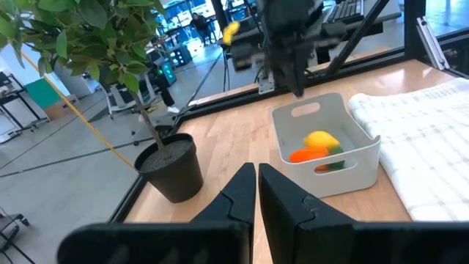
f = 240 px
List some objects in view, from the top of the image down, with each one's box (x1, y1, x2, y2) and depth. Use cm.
1. potted plant: [0, 0, 203, 202], 31.2 cm
2. white checkered cloth: [349, 78, 469, 221], 37.4 cm
3. gray plastic basket: [273, 93, 380, 197], 30.8 cm
4. cardboard box: [44, 95, 80, 120], 533.6 cm
5. yellow toy lemon: [303, 131, 340, 150], 42.6 cm
6. orange toy carrot: [289, 147, 328, 170], 40.6 cm

